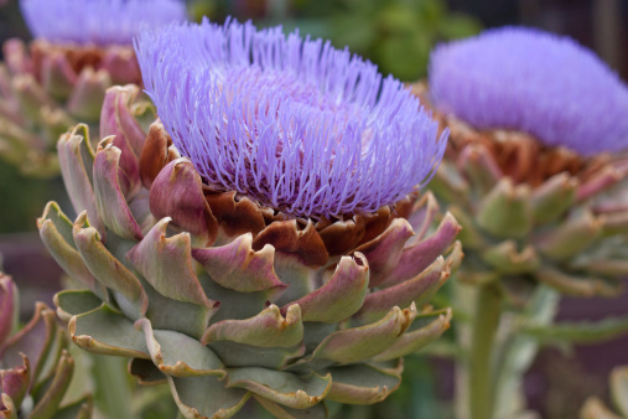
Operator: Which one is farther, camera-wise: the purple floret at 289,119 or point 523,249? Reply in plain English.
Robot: I think point 523,249.
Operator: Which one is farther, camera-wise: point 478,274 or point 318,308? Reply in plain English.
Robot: I think point 478,274.
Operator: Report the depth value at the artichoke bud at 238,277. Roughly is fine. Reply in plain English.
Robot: Maybe 0.25m.
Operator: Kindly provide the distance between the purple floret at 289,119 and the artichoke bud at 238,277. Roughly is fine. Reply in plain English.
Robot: My estimate is 0.04m.
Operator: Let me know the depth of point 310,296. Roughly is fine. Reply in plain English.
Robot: Roughly 0.25m.
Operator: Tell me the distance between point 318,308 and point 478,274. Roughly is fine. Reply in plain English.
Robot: About 0.14m.
